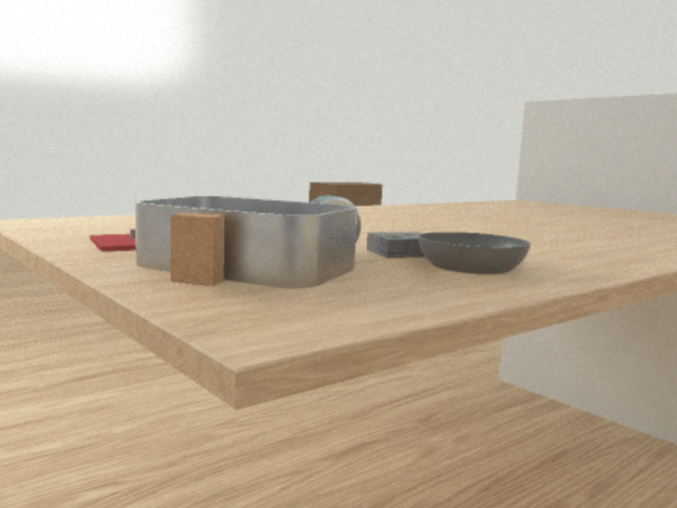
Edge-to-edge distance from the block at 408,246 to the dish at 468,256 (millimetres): 6 mm
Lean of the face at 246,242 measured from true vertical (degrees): 0°
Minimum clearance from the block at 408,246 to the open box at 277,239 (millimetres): 89 mm
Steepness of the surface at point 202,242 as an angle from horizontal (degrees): 90°
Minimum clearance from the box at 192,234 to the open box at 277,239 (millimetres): 6 mm
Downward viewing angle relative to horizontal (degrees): 9°
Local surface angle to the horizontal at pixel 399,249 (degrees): 90°
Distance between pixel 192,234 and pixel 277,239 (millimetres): 91 mm
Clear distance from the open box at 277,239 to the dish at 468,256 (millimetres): 93 mm
